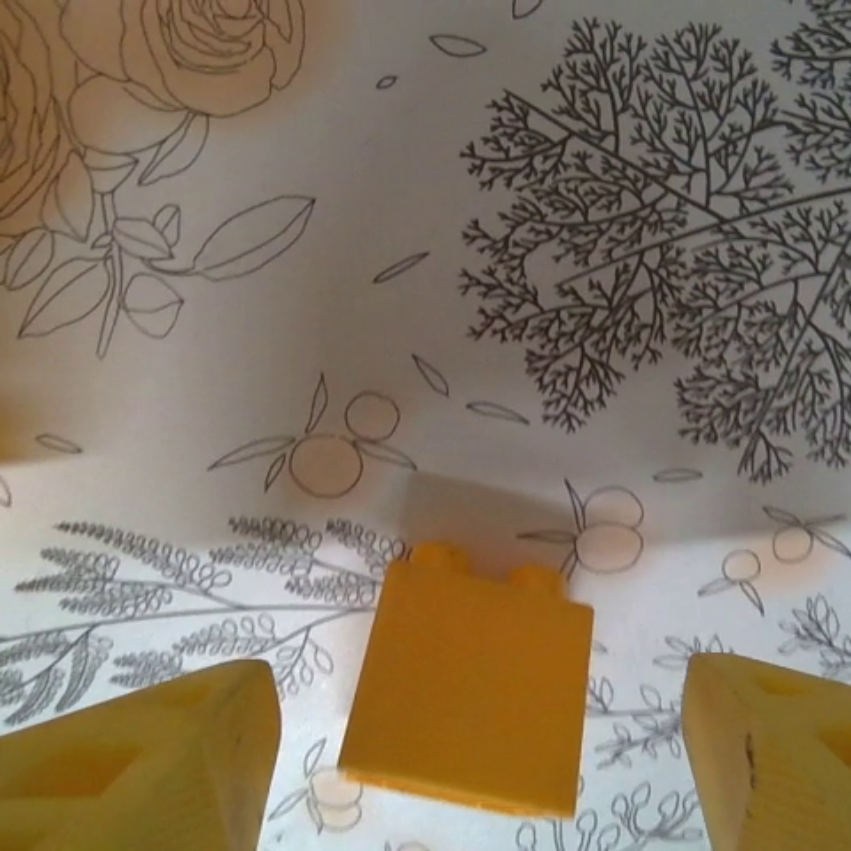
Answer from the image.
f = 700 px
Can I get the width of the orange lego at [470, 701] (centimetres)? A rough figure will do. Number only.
3
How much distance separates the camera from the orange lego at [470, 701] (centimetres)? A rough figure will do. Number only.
10
